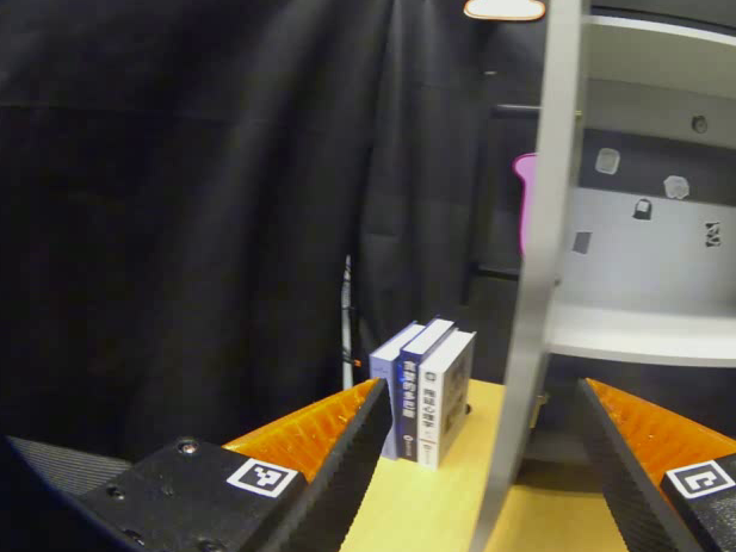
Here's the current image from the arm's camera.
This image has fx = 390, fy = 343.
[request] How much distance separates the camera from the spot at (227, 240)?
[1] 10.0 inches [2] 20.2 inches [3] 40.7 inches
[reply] 2
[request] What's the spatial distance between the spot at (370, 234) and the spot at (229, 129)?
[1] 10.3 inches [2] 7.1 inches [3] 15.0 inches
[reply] 3
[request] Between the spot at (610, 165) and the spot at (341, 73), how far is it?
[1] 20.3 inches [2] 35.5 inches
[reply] 1
